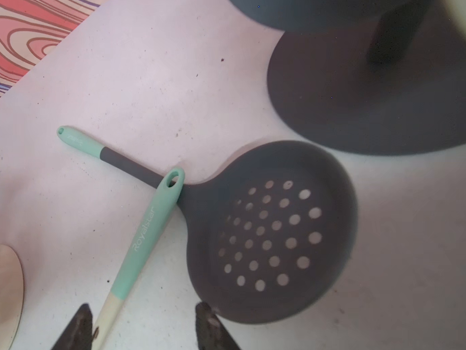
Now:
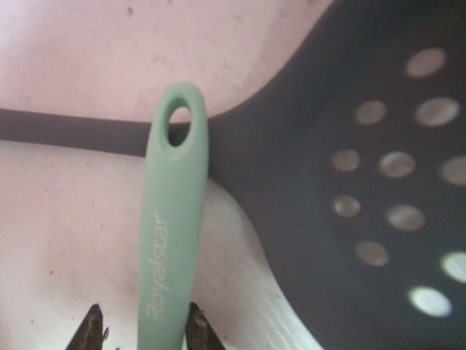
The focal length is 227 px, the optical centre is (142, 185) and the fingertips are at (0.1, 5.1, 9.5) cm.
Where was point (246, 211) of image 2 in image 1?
[187, 226]
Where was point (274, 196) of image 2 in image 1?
[202, 225]
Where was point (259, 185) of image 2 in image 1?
[197, 218]
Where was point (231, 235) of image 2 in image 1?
[183, 236]
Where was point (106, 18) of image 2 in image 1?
[166, 133]
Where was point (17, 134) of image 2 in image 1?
[111, 161]
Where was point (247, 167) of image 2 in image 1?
[195, 209]
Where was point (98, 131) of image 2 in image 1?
[145, 173]
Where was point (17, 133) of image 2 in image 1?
[111, 161]
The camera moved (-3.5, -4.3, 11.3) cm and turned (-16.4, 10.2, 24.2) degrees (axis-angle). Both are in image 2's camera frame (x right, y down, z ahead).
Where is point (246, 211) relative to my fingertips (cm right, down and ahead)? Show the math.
Match in image 1: (187, 226)
Lens distortion: small
Corrected for the turn = (187, 226) rotated by (16.4, -10.2, -24.2) degrees = (146, 149)
Shift in x = 146 − 246 = -100 px
Pixels from centre = 146 − 142 = 4 px
Depth = (focal length × move right − pixels from centre × move ahead) / shift = (227 × (-3.5) − 4 × 11.3) / (-100) = (-794.5 − 45.2) / (-100) = -839.7 / (-100) = 8.4 cm
Right of the camera = (x − centre x) × depth / focal length = (246 − 142) × 8.4 / 227 = 3.8 cm
Down from the camera = (y − centre y) × depth / focal length = (211 − 185) × 8.4 / 227 = 1.0 cm
From the fingertips = (right, down, depth) − fingertips = (3.8, 1.0, 8.4) − (0.1, 5.1, 9.5) = (3.7, -4.1, -1.1) cm
Would closing now pinch that exact spot? no
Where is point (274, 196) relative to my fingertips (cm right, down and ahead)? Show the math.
Match in image 1: (202, 225)
Lens distortion: small
Corrected for the turn = (202, 225) rotated by (16.4, -10.2, -24.2) degrees = (159, 142)
Shift in x = 159 − 274 = -115 px
Pixels from centre = 159 − 142 = 17 px
Depth = (focal length × move right − pixels from centre × move ahead) / shift = (227 × (-3.5) − 17 × 11.3) / (-115) = (-794.5 − 192.1) / (-115) = -986.6 / (-115) = 8.6 cm
Right of the camera = (x − centre x) × depth / focal length = (274 − 142) × 8.6 / 227 = 5.0 cm
Down from the camera = (y − centre y) × depth / focal length = (196 − 185) × 8.6 / 227 = 0.4 cm
From the fingertips = (right, down, depth) − fingertips = (5.0, 0.4, 8.6) − (0.1, 5.1, 9.5) = (4.9, -4.7, -0.9) cm
Would closing now pinch that exact spot? no
